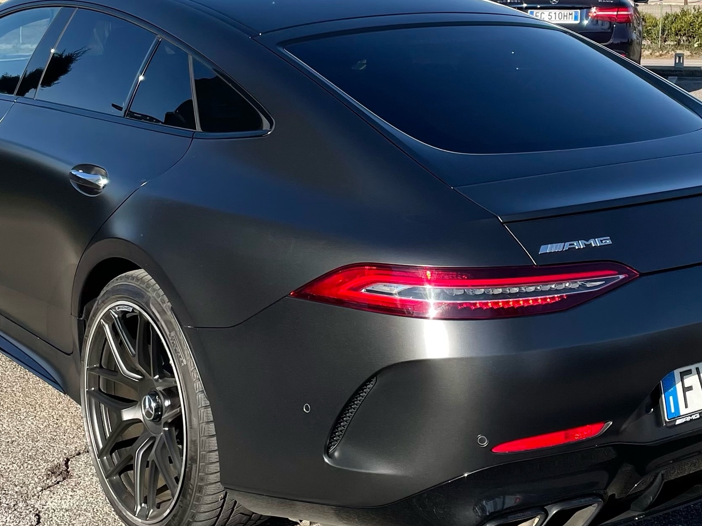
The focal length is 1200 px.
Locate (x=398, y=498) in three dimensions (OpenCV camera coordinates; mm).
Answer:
(110, 541, 2737)

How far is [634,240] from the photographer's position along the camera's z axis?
9.10 feet

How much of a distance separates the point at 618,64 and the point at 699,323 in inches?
58.7

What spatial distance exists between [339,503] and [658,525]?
119cm

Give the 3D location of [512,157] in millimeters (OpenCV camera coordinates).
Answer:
(408, -265, 3027)

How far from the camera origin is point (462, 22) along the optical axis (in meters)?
3.86

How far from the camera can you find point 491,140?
3127 mm

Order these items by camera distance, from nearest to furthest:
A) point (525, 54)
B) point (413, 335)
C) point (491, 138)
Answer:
point (413, 335) < point (491, 138) < point (525, 54)

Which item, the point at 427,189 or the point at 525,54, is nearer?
the point at 427,189

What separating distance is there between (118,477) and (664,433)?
1606 millimetres

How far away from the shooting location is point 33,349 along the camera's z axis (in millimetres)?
4035

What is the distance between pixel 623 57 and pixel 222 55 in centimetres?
151

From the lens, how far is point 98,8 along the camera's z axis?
13.1 feet

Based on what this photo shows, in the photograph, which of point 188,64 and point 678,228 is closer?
point 678,228

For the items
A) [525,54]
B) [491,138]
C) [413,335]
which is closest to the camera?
[413,335]

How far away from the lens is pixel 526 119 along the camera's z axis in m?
3.30

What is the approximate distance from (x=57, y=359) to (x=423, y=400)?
5.40 feet

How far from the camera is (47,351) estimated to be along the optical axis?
155 inches

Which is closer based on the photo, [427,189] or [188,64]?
[427,189]

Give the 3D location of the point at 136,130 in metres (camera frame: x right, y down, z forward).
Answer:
(-0.63, -0.39, 3.54)

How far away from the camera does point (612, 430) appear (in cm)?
273

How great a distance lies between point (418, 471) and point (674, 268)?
765 millimetres

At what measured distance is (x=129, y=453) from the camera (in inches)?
137
